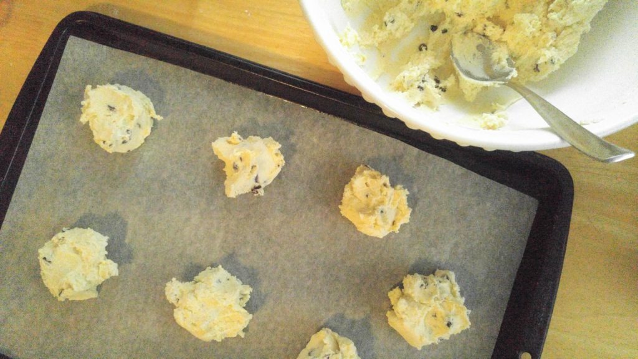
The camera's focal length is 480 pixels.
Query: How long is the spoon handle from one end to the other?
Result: approximately 9.0 cm
